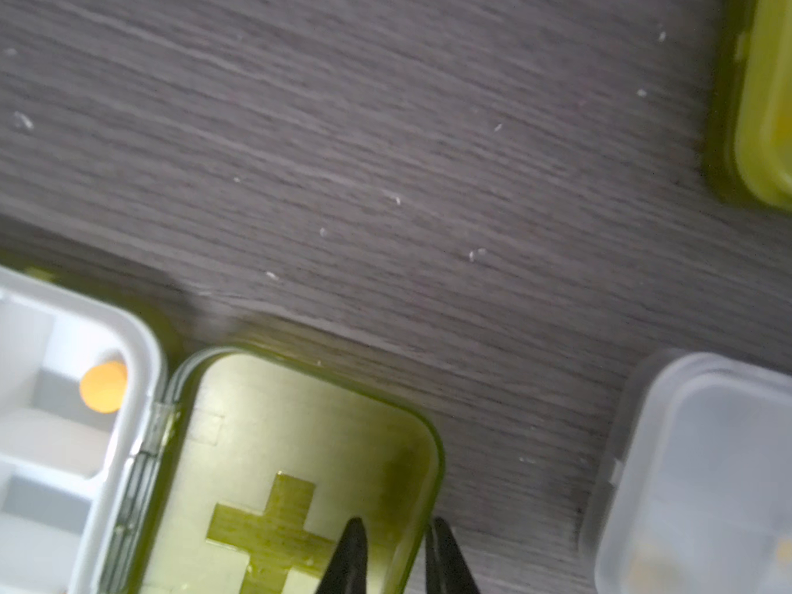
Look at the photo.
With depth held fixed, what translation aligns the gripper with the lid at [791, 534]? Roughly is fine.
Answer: 0.09 metres right, 0.00 metres up
